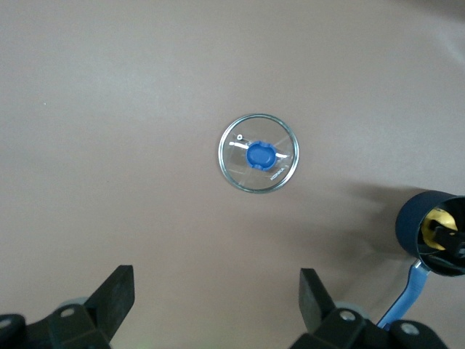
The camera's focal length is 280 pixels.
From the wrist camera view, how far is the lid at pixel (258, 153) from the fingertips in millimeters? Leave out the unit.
414

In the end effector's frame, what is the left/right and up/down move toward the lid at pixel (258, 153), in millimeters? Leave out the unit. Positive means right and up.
56, 76

